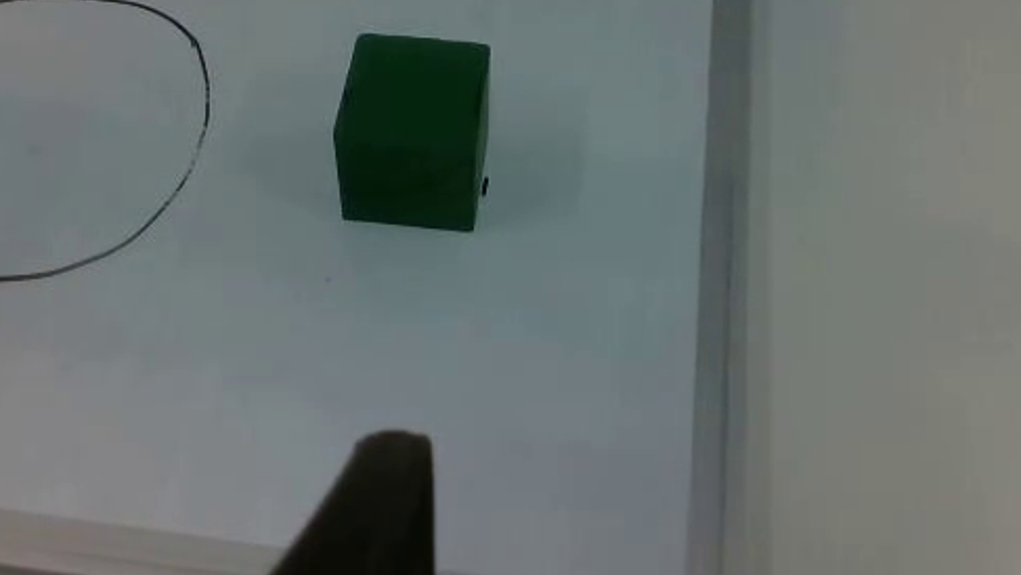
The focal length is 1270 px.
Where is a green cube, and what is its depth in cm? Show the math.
Position in the image: (409, 135)
Opposite edges: (401, 223), (419, 39)
Size in pixels = √((419 − 401)² + (223 − 39)²) = 185 px
True size ≈ 6.7 cm
Distance from the camera = focal length × true size / size in pixels = 1270 × 6.7 / 185 = 46.0 cm
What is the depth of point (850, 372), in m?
0.435
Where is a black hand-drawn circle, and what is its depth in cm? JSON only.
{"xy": [120, 3], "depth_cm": 54.5}
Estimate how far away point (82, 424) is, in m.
0.416
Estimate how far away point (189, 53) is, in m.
0.525
